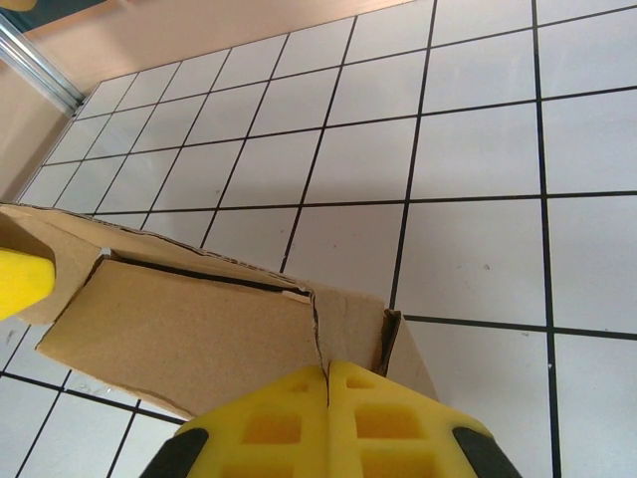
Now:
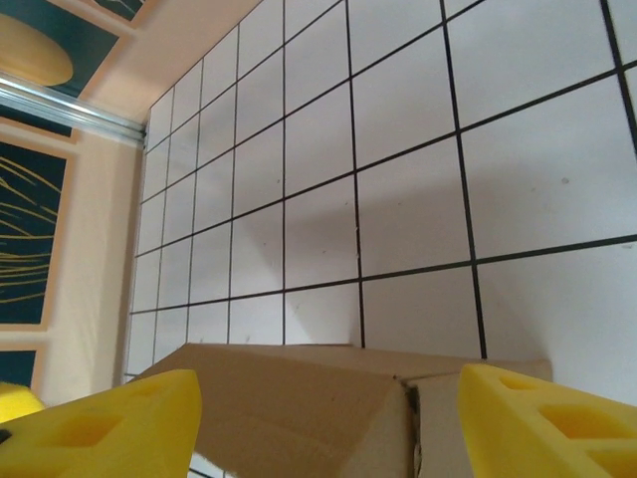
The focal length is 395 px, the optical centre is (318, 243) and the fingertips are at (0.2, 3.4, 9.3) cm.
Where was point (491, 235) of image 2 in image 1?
[413, 296]
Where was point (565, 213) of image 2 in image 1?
[482, 294]
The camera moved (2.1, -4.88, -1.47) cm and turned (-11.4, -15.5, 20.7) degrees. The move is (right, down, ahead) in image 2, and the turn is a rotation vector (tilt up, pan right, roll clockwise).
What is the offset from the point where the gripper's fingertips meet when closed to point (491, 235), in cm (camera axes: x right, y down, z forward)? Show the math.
Same point in image 1: (413, 296)
Lens distortion: small
Corrected for the turn = (413, 296) rotated by (11.4, 15.5, -20.7) degrees = (535, 158)
Parallax in y = 158 - 235 = -77 px
Pixels from centre = 158 - 243 = -85 px
Depth = (focal length * move down - pixels from centre * move ahead) / parallax = (395 * (-4.88) - (-85) * (-1.47)) / (-77) = (-1927.6 - 124.95) / (-77) = -2052.55 / (-77) = 26.7 cm
Right of the camera = (x - centre x) * depth / focal length = (491 - 318) * 26.7 / 395 = 11.7 cm
Down from the camera = (y - centre y) * depth / focal length = (235 - 243) * 26.7 / 395 = -0.5 cm
Offset = (right, down, depth) - fingertips = (11.7, -0.5, 26.7) - (0.2, 3.4, 9.3) = (11.5, -3.9, 17.4) cm
Between the fingers? no
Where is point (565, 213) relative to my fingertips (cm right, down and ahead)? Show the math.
Same point in image 1: (482, 294)
Lens distortion: small
Corrected for the turn = (482, 294) rotated by (11.4, 15.5, -20.7) degrees = (622, 124)
Parallax in y = 124 - 213 = -89 px
Pixels from centre = 124 - 243 = -119 px
Depth = (focal length * move down - pixels from centre * move ahead) / parallax = (395 * (-4.88) - (-119) * (-1.47)) / (-89) = (-1927.6 - 174.93) / (-89) = -2102.53 / (-89) = 23.6 cm
Right of the camera ≈ 15.0 cm
Down from the camera ≈ -1.8 cm
Offset = (right, down, depth) - fingertips = (15.0, -1.8, 23.6) - (0.2, 3.4, 9.3) = (14.8, -5.2, 14.3) cm
Between the fingers? no
